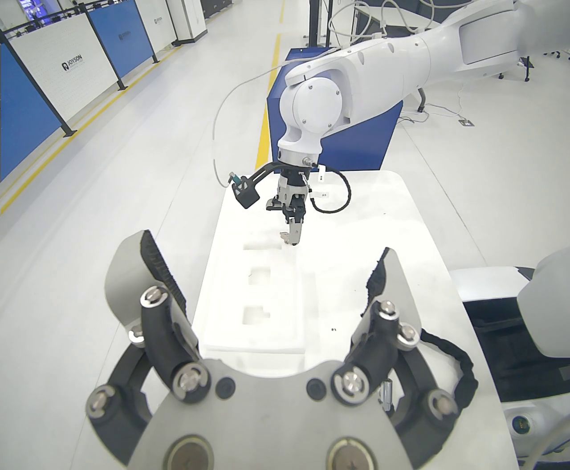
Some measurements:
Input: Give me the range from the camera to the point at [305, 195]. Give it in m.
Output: ~0.410 m.
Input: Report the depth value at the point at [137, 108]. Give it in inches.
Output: ~110.5 in.
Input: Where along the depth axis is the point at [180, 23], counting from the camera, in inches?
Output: ~177.5 in.
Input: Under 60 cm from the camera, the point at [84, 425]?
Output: No.
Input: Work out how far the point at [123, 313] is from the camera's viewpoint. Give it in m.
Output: ~0.088 m.
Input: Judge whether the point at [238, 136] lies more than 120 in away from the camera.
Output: No.
